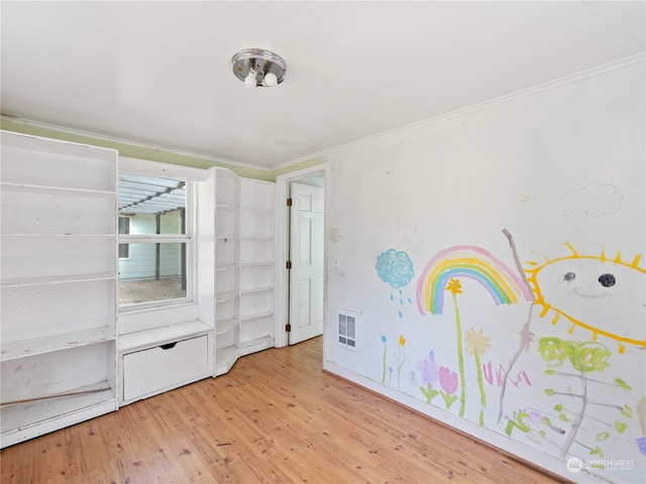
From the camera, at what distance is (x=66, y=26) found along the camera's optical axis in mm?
1314

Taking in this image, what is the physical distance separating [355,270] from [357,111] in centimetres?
143

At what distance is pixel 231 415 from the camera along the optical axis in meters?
2.35

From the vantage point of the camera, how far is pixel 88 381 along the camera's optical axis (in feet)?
8.51

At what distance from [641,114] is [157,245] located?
380cm

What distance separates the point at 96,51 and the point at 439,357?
2867mm

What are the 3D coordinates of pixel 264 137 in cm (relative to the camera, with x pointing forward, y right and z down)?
(275, -54, -98)

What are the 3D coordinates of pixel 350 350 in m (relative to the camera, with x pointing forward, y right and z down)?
(2.91, 0.28, 1.08)

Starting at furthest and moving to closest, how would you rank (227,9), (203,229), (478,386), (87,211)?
(203,229) > (87,211) > (478,386) > (227,9)

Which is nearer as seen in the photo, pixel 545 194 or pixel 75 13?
pixel 75 13

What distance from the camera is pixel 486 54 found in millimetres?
1488

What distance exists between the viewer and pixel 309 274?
404cm

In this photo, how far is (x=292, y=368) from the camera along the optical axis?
127 inches

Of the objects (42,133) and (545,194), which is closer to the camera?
(545,194)

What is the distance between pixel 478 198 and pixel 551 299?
0.78m

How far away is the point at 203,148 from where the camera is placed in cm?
311

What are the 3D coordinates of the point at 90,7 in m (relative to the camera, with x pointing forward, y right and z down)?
(1.20, -0.95, -0.96)

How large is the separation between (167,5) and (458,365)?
2658mm

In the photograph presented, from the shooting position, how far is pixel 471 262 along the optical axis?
6.87 feet

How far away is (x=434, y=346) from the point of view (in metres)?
2.28

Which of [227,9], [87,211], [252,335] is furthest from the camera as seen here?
[252,335]

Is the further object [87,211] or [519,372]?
[87,211]

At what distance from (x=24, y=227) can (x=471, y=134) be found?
3.45m
